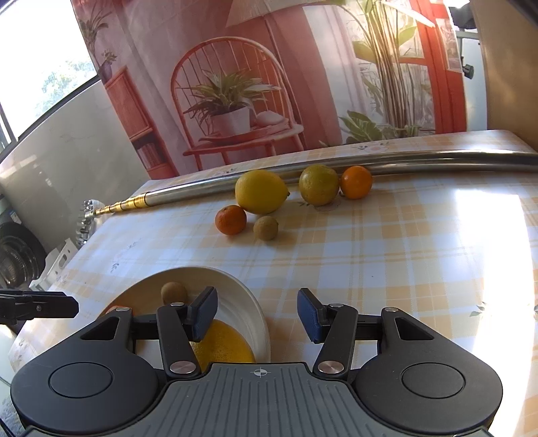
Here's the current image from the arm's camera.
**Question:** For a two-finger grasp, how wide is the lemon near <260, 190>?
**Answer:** About 0.060m

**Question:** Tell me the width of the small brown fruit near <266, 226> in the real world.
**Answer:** About 0.026m

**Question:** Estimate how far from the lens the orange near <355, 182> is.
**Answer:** About 0.262m

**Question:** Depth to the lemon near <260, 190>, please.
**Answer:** About 0.288m

